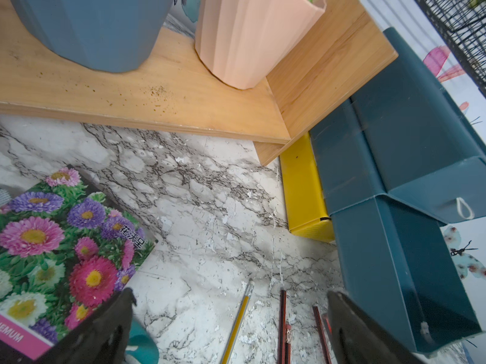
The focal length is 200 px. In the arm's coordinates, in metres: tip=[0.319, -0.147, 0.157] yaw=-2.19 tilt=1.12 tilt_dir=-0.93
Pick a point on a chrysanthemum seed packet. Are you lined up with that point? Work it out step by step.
Chrysanthemum seed packet: pixel (44, 259)
Where the gripper would land, going straight down: (150, 313)
Gap right in the image ≈ -0.092 m
Gap up in the image ≈ 0.031 m
Image right, in the arm's axes = (cos(yaw), sin(yaw)) = (cos(-2.19), sin(-2.19)) = (-0.580, -0.814)
Image up, in the arm's axes = (-sin(yaw), cos(yaw)) = (0.814, -0.580)
Move = gap right × image right + gap up × image up = -0.092 × (-0.580, -0.814) + 0.031 × (0.814, -0.580) = (0.079, 0.057) m
New position = tip + move = (0.319, -0.147) + (0.079, 0.057) = (0.398, -0.090) m
Distance to move = √(0.079² + 0.057²) = 0.097 m
Lined up (within 0.02 m)? 0.097 ≥ 0.02, so no
